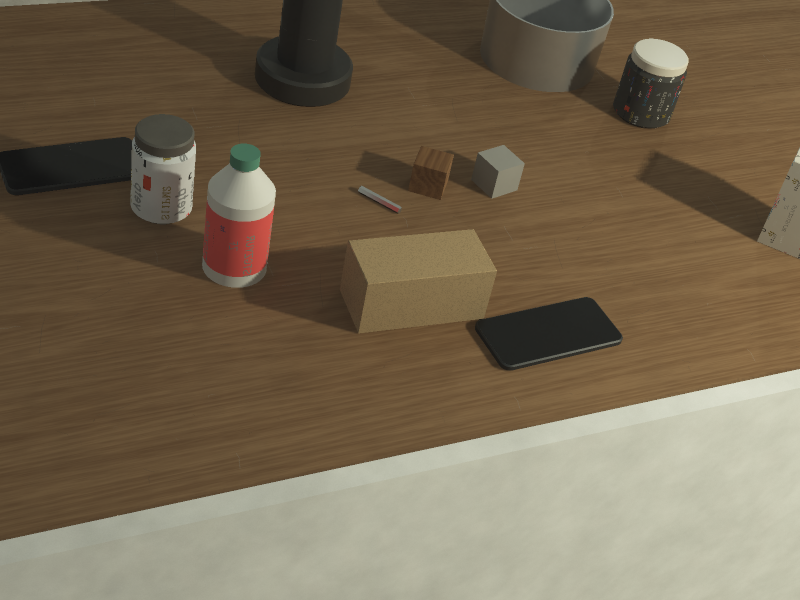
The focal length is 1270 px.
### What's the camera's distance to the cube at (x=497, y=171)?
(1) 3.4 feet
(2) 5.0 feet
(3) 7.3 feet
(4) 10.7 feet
(2) 5.0 feet

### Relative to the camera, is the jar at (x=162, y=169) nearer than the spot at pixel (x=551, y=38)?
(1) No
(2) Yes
(2) Yes

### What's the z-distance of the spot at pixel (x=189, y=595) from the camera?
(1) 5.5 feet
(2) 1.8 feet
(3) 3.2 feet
(3) 3.2 feet

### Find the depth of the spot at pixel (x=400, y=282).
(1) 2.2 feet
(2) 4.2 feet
(2) 4.2 feet

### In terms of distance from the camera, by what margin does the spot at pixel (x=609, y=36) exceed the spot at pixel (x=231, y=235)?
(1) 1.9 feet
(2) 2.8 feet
(1) 1.9 feet

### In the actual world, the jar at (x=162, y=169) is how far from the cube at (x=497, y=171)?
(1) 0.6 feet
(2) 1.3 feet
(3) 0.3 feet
(2) 1.3 feet

